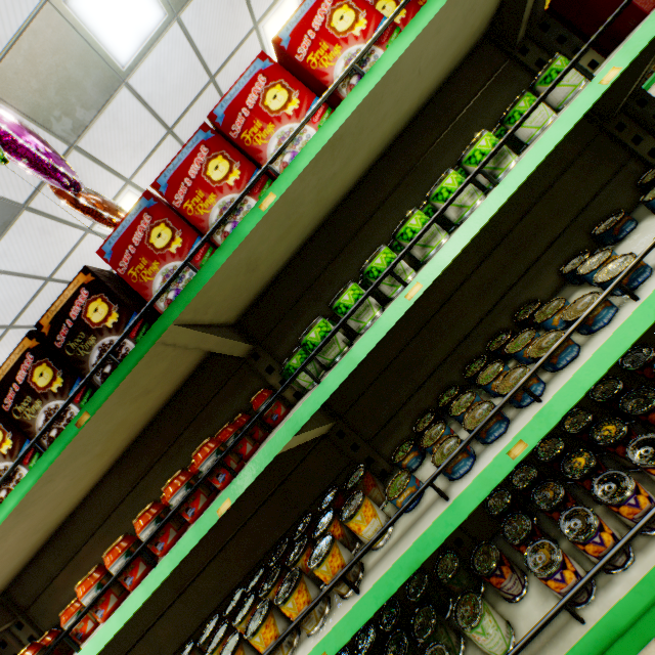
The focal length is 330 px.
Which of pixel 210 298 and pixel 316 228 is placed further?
pixel 316 228

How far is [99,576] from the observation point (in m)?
1.32

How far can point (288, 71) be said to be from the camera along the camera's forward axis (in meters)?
1.32

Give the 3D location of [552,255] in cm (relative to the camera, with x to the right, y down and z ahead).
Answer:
(113, -36, 165)

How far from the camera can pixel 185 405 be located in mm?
1803

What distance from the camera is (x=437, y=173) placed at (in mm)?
1693

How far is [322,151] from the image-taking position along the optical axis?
115 centimetres

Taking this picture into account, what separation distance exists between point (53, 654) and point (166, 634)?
1.75 ft

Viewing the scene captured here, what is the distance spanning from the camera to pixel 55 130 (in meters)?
3.36

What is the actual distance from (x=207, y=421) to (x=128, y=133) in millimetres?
4032

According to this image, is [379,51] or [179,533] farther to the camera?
[179,533]

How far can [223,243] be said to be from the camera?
1.15 m

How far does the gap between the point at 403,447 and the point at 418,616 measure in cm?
72

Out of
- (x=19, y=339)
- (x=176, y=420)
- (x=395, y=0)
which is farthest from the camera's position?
(x=19, y=339)

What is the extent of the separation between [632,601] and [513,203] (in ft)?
5.36

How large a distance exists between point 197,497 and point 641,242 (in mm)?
2050

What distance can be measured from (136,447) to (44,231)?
3.76 meters

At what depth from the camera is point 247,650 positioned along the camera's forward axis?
1279 millimetres

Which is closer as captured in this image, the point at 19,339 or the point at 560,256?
the point at 560,256

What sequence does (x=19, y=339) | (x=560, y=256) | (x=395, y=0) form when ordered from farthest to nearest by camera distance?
1. (x=19, y=339)
2. (x=560, y=256)
3. (x=395, y=0)

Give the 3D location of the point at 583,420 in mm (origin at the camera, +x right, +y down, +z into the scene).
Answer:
(1183, 428, 1512)

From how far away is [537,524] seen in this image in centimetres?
151

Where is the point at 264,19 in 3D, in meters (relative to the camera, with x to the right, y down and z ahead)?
(-0.84, -4.11, 4.38)
